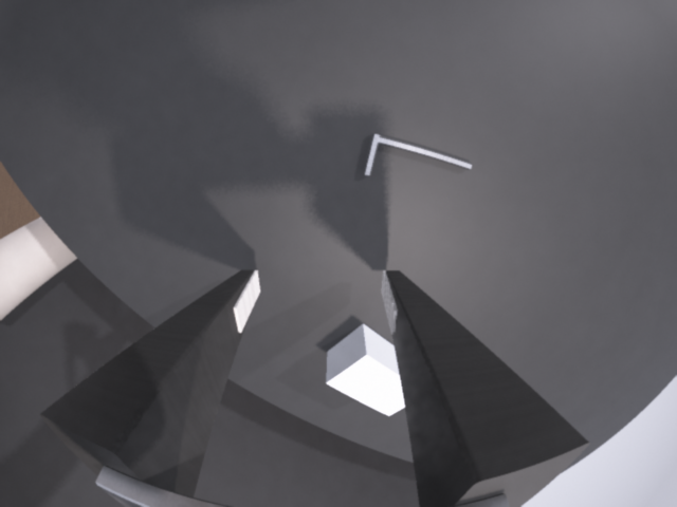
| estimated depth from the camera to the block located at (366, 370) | 15.3 centimeters. |
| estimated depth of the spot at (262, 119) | 12.2 centimeters. |
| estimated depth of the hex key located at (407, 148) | 12.5 centimeters. |
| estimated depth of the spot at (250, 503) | 35.2 centimeters. |
